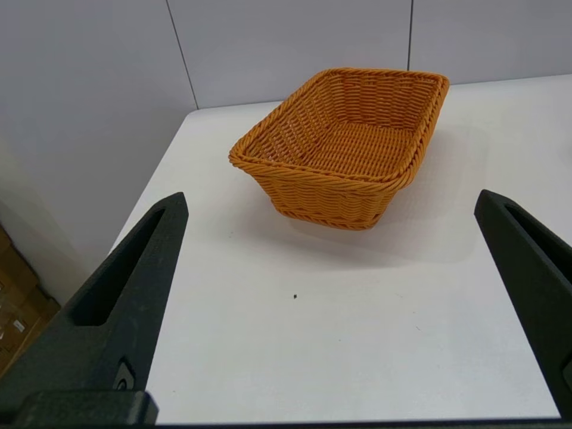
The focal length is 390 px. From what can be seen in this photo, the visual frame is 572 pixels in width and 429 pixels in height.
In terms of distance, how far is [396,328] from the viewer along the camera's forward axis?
326 mm

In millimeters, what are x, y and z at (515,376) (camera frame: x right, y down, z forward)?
(175, 124, 279)

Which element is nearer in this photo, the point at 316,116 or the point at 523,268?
the point at 523,268

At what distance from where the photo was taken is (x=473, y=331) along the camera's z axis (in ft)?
1.027

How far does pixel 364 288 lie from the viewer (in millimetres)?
363

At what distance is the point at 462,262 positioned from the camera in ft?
1.219

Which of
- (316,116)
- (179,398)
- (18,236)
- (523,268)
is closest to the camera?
(523,268)

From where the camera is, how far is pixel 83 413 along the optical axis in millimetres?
57

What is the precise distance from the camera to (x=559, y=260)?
0.287 feet

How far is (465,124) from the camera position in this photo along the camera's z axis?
0.573 meters

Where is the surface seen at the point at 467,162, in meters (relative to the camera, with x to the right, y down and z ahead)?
(0.242, -0.069, 0.499)

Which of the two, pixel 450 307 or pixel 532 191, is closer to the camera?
pixel 450 307

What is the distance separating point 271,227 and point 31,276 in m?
0.971

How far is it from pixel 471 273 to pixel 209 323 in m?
0.253

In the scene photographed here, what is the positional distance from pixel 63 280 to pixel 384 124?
99.7 cm

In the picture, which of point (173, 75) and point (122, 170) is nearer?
point (173, 75)

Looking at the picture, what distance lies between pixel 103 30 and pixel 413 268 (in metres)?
0.627

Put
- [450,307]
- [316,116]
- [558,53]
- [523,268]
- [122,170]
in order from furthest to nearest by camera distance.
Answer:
[122,170] → [558,53] → [316,116] → [450,307] → [523,268]

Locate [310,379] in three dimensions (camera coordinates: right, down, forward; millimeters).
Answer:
(20, 131, 302)

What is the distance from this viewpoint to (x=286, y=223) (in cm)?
45.0

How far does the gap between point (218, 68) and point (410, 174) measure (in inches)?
18.28

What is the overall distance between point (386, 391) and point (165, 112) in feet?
2.111

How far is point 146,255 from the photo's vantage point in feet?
0.304
